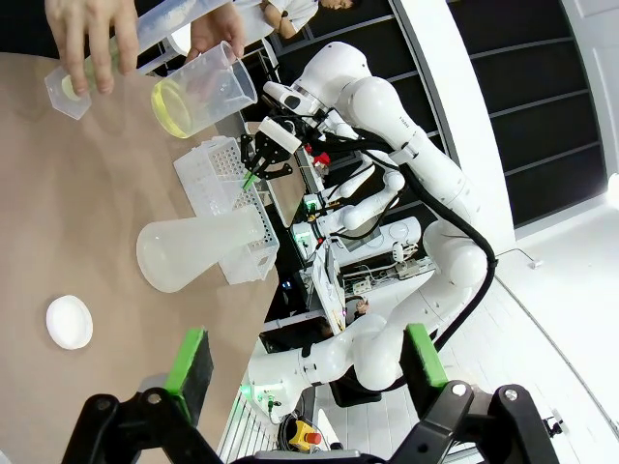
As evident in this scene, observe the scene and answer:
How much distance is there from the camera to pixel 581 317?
8.405ft

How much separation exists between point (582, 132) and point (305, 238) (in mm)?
4692

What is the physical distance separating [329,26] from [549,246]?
4006mm

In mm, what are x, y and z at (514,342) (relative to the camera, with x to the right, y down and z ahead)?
(1922, 971, 2769)

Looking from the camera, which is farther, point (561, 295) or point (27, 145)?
point (561, 295)

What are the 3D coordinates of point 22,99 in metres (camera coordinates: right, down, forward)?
(-0.320, -0.157, 0.276)

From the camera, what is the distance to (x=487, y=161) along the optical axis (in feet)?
13.313

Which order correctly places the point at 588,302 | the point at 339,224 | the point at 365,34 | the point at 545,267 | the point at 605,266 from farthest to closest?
the point at 365,34, the point at 545,267, the point at 605,266, the point at 588,302, the point at 339,224

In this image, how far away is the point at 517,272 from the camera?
3.718 metres

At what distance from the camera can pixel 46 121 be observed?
12.39 inches

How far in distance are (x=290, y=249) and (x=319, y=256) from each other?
0.361 meters

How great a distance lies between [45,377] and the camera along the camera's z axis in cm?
23.3

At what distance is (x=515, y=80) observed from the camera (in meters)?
3.703

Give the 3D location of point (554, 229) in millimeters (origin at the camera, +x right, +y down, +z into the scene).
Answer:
(3518, -126, 4120)

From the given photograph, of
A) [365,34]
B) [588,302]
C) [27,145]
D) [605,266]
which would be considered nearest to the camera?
[27,145]

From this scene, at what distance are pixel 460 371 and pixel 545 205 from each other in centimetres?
301.5

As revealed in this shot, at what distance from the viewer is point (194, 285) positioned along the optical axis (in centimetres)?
55.8

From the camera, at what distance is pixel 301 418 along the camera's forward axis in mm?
1030

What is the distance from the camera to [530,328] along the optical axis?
9.230 feet

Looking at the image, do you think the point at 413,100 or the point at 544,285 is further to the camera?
the point at 413,100

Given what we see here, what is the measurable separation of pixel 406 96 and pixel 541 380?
356.9 cm

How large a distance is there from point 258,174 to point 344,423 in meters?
2.890

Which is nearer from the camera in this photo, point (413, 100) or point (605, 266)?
point (605, 266)
